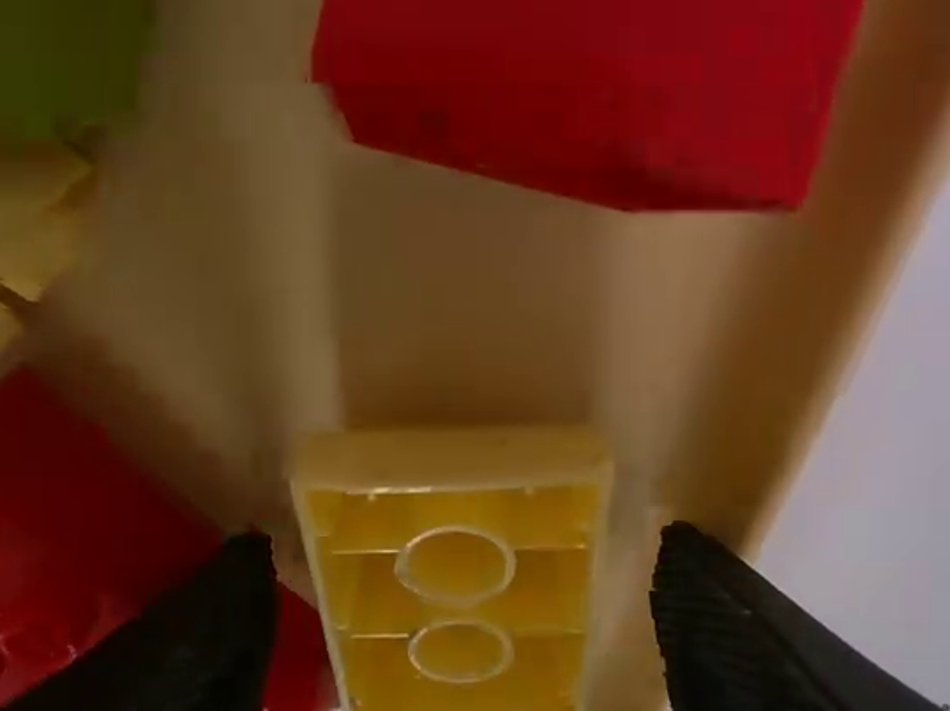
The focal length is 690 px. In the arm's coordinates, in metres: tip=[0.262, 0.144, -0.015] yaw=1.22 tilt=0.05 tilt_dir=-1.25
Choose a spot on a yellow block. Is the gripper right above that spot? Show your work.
Yellow block: pixel (458, 572)
Where the gripper would land: (467, 565)
Offset right in the picture: about -0.001 m
Offset up in the picture: about 0.001 m
Picture right, in the arm's axes = (cos(yaw), sin(yaw)) = (cos(1.22), sin(1.22)) = (0.344, 0.939)
Picture up, in the arm's axes = (-sin(yaw), cos(yaw)) = (-0.939, 0.344)
Move = offset right * picture right + offset up * picture up = -0.001 * (0.344, 0.939) + 0.001 * (-0.939, 0.344) = (-0.001, -0.001) m
Target = tip + move = (0.262, 0.144) + (-0.001, -0.001) = (0.261, 0.143) m
Length of the move = sqrt((-0.001)^2 + (-0.001)^2) = 0.001 m
Lined up (within 0.02 m)? 0.001 < 0.02, so yes
